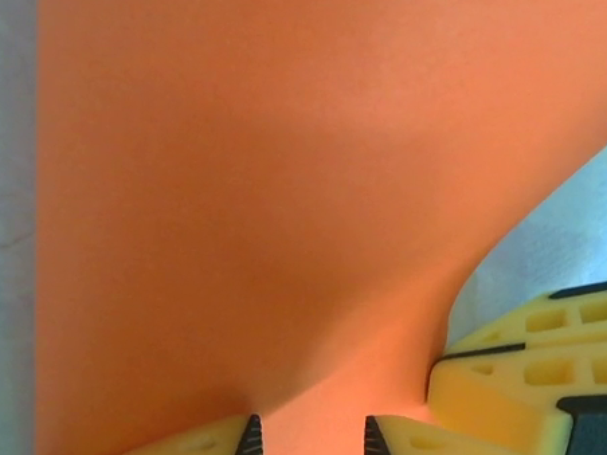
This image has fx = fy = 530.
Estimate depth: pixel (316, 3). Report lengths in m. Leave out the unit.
0.081
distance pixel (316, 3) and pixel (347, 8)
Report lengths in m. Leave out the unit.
0.007
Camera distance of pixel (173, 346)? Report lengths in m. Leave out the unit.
0.078
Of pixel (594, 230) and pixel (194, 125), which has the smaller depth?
pixel (194, 125)
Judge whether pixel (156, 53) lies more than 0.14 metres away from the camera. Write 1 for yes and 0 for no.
0
